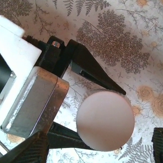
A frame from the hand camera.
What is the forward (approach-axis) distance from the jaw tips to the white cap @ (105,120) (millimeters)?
10 millimeters

